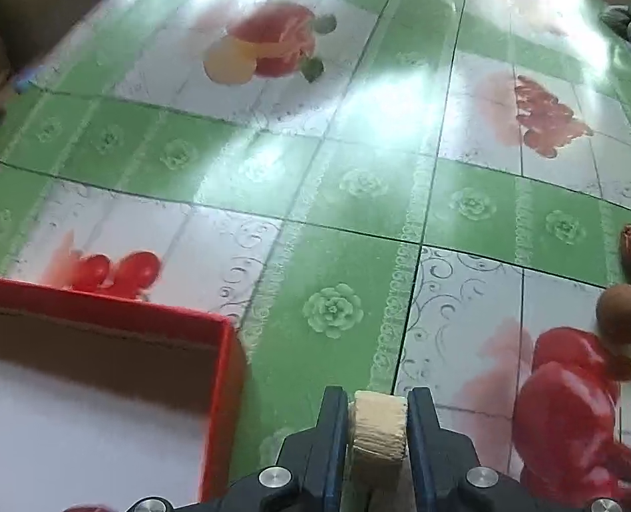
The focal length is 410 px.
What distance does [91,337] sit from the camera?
0.148 m

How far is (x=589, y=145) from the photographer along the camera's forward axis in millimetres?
212

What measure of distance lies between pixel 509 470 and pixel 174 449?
11.7 centimetres

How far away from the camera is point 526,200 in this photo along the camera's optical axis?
0.608 ft

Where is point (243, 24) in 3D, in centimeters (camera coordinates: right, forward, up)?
(-5.5, 25.0, 16.1)

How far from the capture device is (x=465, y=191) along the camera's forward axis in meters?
0.189

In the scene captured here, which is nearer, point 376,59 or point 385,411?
point 385,411

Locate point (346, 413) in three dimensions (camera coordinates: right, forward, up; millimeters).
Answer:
(8, 104, -42)

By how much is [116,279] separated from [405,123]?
0.558 feet

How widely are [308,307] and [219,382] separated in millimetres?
56

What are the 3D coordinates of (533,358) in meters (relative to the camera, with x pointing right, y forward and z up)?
(0.084, 0.139, -0.039)

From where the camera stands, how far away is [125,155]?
210 mm

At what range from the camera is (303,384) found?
0.141 meters

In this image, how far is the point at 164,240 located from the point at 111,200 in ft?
0.153

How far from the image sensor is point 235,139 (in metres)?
0.217

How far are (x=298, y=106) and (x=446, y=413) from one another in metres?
0.183

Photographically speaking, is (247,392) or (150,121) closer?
(247,392)

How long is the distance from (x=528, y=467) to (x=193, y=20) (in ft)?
1.062

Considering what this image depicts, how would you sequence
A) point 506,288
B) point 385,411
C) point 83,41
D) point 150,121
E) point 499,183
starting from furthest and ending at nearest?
point 83,41, point 150,121, point 499,183, point 506,288, point 385,411

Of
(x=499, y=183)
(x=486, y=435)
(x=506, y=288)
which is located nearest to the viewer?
(x=486, y=435)

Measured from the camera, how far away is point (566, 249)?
0.168 metres

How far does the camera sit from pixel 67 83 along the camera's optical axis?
0.747 ft

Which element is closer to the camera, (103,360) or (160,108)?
(103,360)
